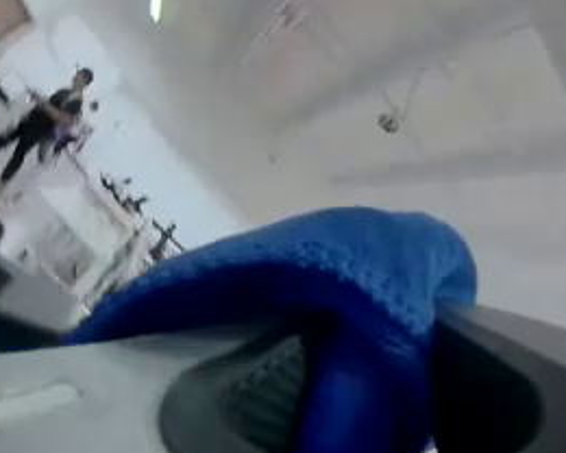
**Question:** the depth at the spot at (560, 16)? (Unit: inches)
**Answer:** 18.2 in.

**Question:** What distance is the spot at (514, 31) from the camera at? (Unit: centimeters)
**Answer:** 165.4 cm.

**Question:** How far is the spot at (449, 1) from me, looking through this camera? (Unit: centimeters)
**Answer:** 183.3 cm.

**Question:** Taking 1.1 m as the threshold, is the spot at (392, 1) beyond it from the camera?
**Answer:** Yes.

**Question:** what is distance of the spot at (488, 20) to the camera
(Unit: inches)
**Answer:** 68.1 in.

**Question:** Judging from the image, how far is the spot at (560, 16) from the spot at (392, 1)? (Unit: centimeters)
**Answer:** 221.8 cm.

